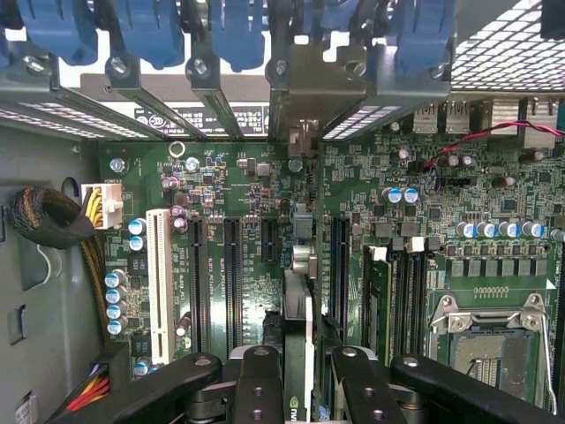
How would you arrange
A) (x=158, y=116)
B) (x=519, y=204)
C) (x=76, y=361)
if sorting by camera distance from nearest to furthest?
1. (x=158, y=116)
2. (x=76, y=361)
3. (x=519, y=204)

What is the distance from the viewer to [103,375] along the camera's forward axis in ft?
0.596

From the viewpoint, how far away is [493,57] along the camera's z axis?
0.122m

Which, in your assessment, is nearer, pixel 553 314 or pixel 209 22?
pixel 209 22

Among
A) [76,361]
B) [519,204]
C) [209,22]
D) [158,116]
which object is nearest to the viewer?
[209,22]

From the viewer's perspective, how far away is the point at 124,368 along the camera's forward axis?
19.3 centimetres

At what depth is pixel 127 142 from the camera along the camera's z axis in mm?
193

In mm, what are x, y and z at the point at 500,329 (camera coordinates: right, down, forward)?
(136, 70, 213)

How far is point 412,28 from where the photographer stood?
76 mm

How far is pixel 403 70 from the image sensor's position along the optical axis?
8.7 centimetres

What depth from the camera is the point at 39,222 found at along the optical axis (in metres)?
0.135

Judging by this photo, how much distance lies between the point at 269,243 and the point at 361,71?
12.3 centimetres

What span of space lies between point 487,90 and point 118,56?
16.0 centimetres

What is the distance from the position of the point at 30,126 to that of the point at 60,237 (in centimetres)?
4.6

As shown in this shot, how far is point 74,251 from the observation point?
0.601 ft

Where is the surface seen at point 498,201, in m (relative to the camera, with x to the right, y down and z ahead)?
(0.130, -0.009, 0.206)

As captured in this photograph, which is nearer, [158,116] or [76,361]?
[158,116]

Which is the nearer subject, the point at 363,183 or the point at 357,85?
the point at 357,85

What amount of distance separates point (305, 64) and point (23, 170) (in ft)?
0.424

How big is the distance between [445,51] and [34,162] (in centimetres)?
16.4

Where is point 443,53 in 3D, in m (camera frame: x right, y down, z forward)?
(0.038, -0.038, 0.080)

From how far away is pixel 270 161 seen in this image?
0.199m
